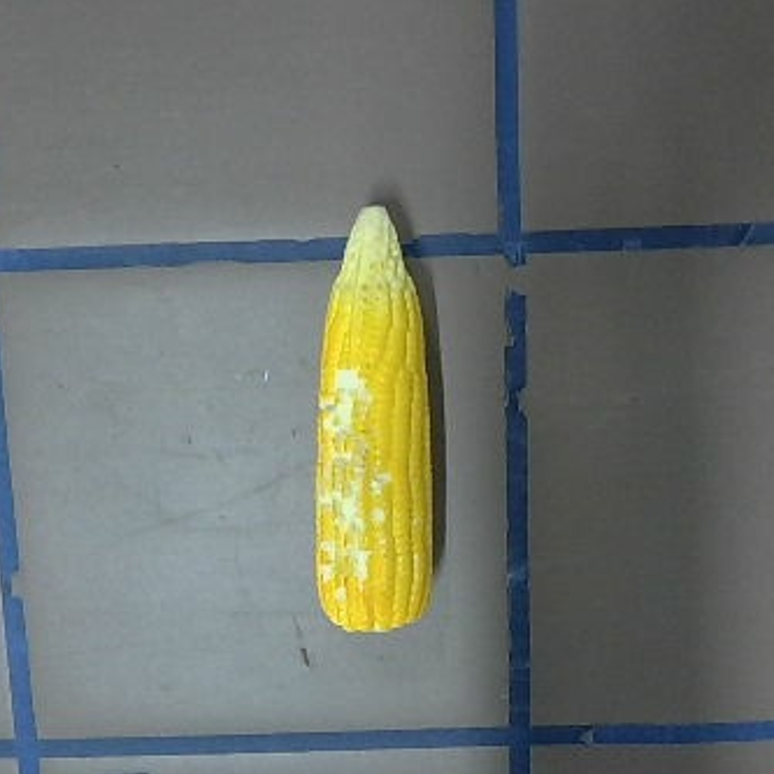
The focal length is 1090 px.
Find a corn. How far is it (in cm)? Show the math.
Location: (370, 400)
Endpoints: (374, 208), (374, 631)
Size in pixels = 631 − 208 = 423 px
Physical size ≈ 18.0 cm
Distance = focal length × physical size / size in pixels = 1090 × 18.0 / 423 = 46.4 cm
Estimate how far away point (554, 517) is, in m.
0.510
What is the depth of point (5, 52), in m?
0.463
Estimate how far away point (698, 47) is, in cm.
45.9
